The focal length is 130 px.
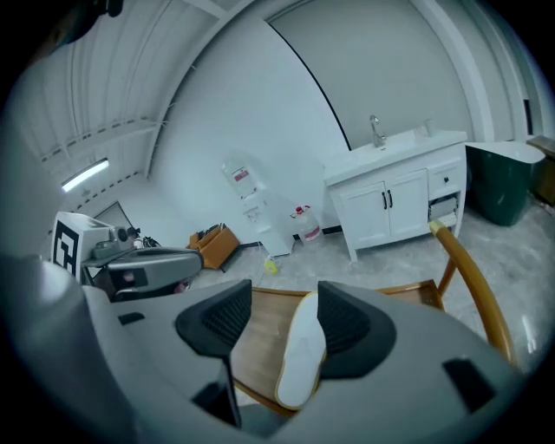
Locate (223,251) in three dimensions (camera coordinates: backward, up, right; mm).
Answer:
(-2089, -543, -1003)

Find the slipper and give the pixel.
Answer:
(297, 360)

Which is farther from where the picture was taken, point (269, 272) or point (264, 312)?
point (269, 272)

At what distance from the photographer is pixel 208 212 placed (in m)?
2.25

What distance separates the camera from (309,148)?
3.710 ft

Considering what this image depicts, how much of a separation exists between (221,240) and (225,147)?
4.821ft

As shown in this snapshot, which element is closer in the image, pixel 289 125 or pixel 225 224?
pixel 289 125

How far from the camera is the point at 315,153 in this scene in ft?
3.74

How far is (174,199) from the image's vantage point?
8.381 ft

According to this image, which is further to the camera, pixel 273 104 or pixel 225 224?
pixel 225 224

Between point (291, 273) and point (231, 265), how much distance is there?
1296 millimetres

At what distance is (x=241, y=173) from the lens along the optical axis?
4.368ft

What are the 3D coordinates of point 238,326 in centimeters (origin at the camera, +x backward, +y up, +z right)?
(-7.3, -7.5, -3.0)

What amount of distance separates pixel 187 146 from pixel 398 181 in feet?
8.26

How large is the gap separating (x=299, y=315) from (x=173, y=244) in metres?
3.98

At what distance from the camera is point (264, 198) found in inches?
58.11

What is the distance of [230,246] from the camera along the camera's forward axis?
2224mm

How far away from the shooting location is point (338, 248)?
1293 millimetres
